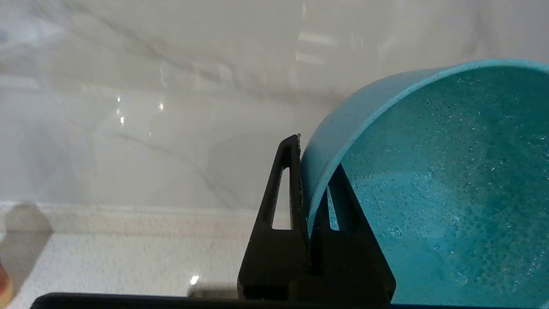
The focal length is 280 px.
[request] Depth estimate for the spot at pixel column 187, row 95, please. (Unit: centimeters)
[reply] 32.9cm
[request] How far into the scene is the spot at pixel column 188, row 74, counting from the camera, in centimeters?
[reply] 32.4cm
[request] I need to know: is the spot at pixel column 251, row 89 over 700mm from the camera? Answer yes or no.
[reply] no
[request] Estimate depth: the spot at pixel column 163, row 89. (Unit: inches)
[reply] 12.7in
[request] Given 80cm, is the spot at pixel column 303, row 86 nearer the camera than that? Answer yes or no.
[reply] yes
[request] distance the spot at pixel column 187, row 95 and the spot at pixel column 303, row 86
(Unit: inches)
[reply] 5.5in
